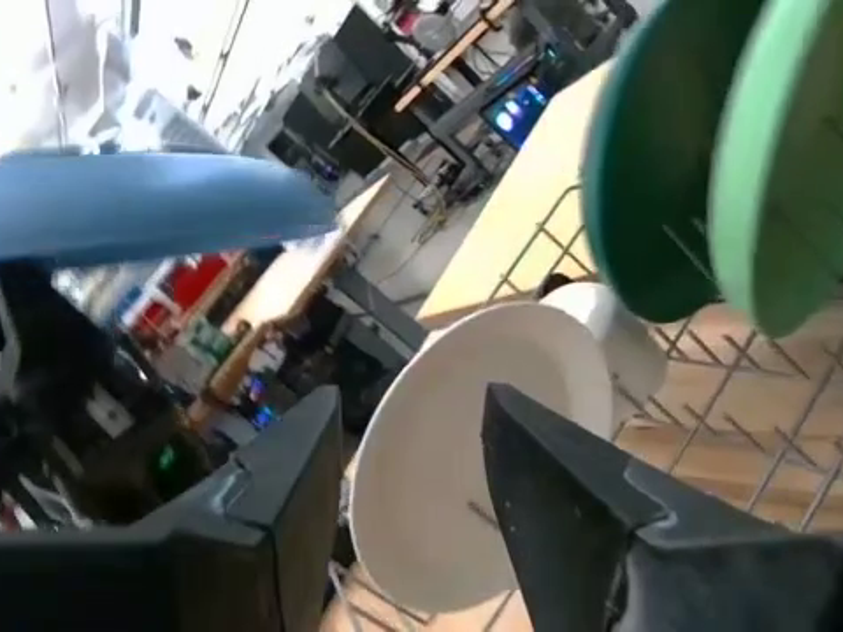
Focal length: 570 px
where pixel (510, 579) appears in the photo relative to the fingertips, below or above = below
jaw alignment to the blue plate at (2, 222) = left: 4.7 in / up: 0.8 in
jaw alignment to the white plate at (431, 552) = right: 1.4 in / down: 9.4 in
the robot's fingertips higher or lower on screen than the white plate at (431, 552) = higher
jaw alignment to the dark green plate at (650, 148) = right: 7.1 in / up: 1.0 in
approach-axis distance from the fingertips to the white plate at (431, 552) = 8.5 in
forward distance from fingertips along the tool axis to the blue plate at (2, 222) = 2.8 in
